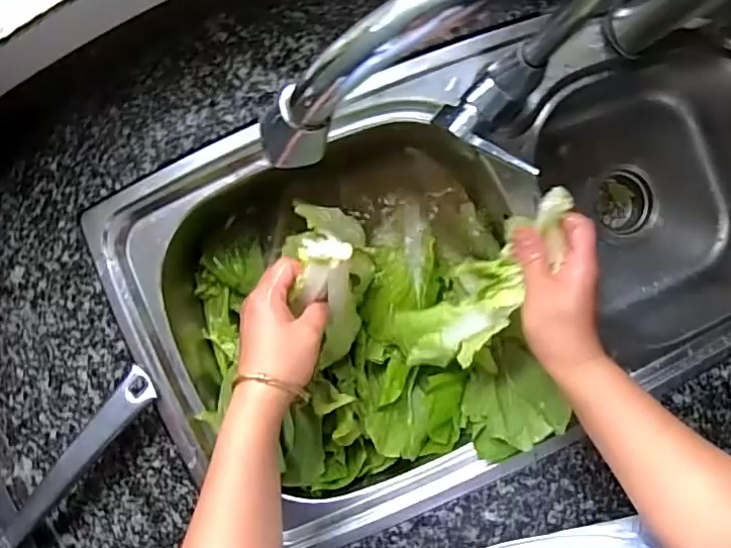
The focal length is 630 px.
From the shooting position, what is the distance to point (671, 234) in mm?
712

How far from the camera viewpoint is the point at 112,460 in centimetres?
53.7

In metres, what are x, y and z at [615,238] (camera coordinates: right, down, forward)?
(0.305, -0.045, 0.720)

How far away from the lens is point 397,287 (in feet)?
2.04

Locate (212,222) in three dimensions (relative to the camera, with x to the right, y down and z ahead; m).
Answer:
(-0.161, -0.053, 0.633)

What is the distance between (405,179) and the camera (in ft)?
2.12

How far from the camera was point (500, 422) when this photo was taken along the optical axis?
52.5cm

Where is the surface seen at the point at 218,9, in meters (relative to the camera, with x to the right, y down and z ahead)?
(-0.142, -0.233, 0.517)

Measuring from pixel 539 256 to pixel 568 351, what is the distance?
7.3 cm

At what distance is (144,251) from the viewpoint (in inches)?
21.47

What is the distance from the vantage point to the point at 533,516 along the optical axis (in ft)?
1.75

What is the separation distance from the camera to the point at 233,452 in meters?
0.42

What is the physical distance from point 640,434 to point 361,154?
0.39 metres

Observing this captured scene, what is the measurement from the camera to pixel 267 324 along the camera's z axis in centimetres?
46.4
